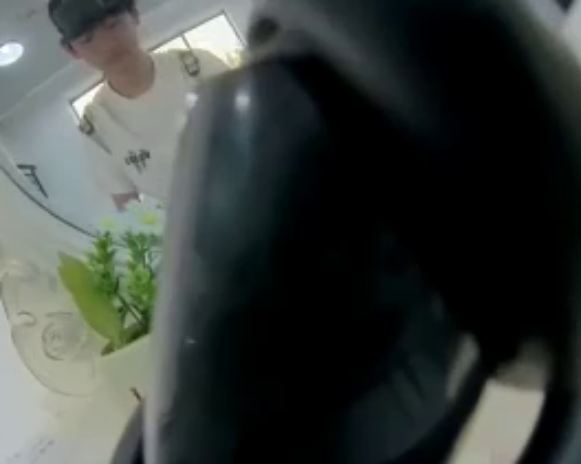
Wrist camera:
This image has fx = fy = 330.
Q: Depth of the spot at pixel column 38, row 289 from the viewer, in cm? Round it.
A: 30 centimetres.
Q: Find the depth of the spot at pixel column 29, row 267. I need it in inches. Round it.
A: 12 inches.
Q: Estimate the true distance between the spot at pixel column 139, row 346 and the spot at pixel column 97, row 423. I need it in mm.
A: 153 millimetres.
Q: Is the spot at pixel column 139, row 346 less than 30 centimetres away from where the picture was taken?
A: Yep.
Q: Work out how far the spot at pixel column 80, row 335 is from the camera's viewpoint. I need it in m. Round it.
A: 0.31 metres.
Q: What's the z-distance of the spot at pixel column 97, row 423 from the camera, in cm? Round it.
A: 27 centimetres.
